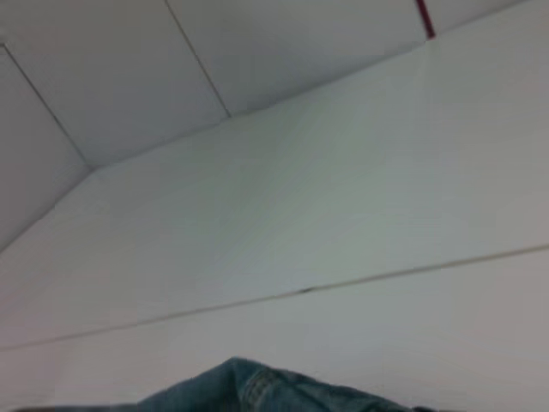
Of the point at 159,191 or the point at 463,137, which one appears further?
the point at 159,191

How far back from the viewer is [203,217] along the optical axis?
0.652 m

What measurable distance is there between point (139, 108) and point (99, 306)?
50.3 cm

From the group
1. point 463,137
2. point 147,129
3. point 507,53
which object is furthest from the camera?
point 147,129

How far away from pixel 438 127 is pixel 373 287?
0.813ft

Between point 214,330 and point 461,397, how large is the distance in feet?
0.711

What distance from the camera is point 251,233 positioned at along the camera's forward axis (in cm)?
54.7

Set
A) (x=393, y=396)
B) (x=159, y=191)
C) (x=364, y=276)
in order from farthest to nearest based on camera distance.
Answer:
(x=159, y=191), (x=364, y=276), (x=393, y=396)

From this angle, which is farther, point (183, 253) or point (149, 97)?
point (149, 97)

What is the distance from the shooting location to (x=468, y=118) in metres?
0.535

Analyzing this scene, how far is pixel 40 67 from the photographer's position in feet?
3.205

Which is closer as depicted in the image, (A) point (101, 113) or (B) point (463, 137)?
(B) point (463, 137)

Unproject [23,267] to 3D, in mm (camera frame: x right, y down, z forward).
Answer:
(-409, 96, 836)

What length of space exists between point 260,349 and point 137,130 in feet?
2.403

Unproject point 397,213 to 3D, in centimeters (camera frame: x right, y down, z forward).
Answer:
(10.1, 0.5, 44.7)

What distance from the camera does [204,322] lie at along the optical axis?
1.461 feet

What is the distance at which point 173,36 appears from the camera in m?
0.874

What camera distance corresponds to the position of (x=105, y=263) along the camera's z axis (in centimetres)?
68.3

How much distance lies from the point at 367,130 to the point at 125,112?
1.780ft

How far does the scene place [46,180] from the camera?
3.429 feet

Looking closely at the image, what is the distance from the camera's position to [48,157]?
41.39 inches

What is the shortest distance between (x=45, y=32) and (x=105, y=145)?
9.12 inches

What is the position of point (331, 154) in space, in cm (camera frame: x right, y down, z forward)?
(6.2, -6.3, 62.6)
